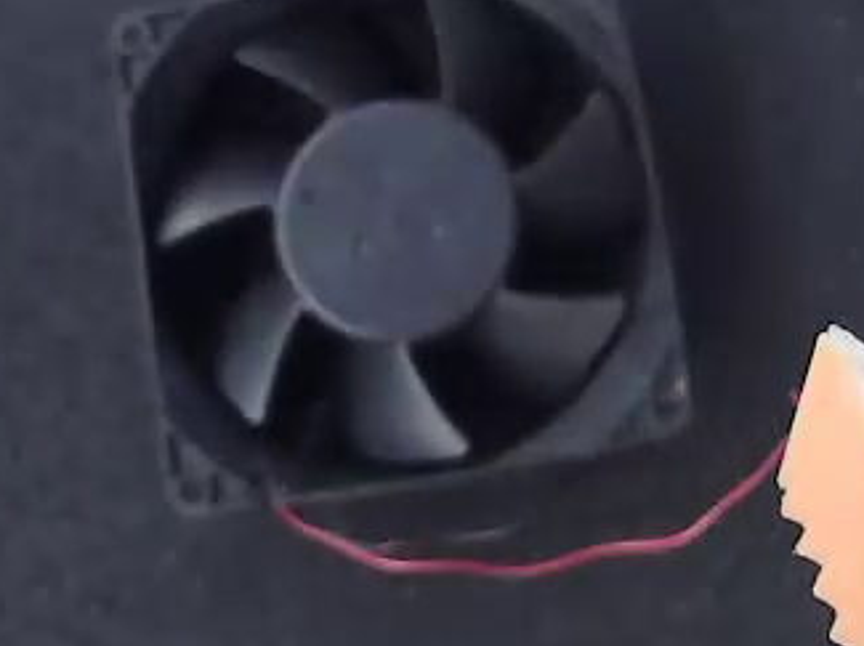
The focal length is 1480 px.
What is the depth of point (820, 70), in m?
0.275
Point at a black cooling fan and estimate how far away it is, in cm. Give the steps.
Location: (405, 245)
Edge pixels: (147, 282), (654, 184)
Size in the image = √((654 - 147)² + (282 - 184)²) = 516 px
Physical size ≈ 9.2 cm
Distance from the camera = focal length × physical size / size in the image = 1480 × 9.2 / 516 = 26.4 cm
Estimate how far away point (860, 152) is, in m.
0.270
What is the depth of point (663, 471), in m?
0.266
